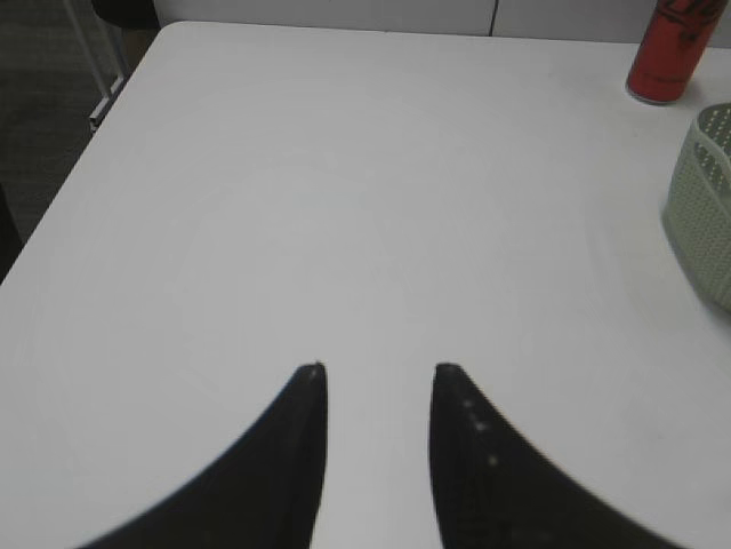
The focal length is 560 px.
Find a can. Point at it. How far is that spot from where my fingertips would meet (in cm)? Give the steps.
Where the fingertips would meet: pixel (379, 410), depth ≈ 12.0 cm
Can: pixel (674, 52), depth ≈ 55.6 cm
Ahead = object depth − fingertip depth = 55.6 − 12.0 = 43.6 cm
Right of the fingertips ≈ 29.8 cm
Down from the fingertips ≈ -23.5 cm
Straight-line distance = √(ahead² + right² + down²) = √(43.6² + 29.8² + (-23.5)²) = 57.8 cm
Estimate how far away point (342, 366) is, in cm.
38.6
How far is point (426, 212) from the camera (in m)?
0.483
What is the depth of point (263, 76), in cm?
62.8
